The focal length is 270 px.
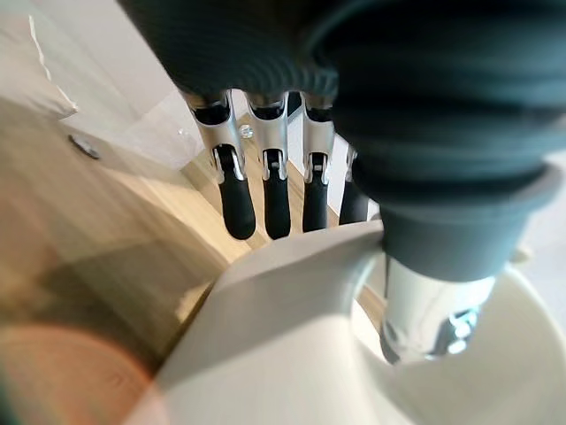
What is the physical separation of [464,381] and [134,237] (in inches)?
4.23

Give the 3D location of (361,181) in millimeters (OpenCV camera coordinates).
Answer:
(14, -8, 54)

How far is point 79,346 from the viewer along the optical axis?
0.037 meters

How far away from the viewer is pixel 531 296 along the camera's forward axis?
0.077 m

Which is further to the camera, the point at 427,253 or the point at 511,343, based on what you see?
the point at 511,343

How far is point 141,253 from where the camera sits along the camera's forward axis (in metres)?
0.082

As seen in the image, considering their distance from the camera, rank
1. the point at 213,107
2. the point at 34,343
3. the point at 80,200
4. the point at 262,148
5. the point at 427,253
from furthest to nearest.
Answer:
the point at 262,148
the point at 213,107
the point at 80,200
the point at 427,253
the point at 34,343

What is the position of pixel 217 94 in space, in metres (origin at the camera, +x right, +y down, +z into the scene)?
(-0.021, -0.036, 0.077)

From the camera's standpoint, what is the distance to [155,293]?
0.237 ft

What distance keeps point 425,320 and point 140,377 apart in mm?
59

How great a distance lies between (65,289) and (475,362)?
103 mm

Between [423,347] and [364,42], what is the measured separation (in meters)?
0.067

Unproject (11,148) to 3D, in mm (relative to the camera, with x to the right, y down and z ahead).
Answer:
(-84, -21, 78)

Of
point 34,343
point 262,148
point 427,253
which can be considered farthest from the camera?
point 262,148

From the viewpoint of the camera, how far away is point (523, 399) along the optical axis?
0.233 ft

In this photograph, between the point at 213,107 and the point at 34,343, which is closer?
the point at 34,343

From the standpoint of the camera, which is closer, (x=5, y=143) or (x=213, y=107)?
(x=5, y=143)

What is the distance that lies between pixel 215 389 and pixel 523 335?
86 mm

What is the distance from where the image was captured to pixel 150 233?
0.096m

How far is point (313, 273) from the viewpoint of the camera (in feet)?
0.212

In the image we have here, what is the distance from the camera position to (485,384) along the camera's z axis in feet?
0.245

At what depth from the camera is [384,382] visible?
7.9 centimetres
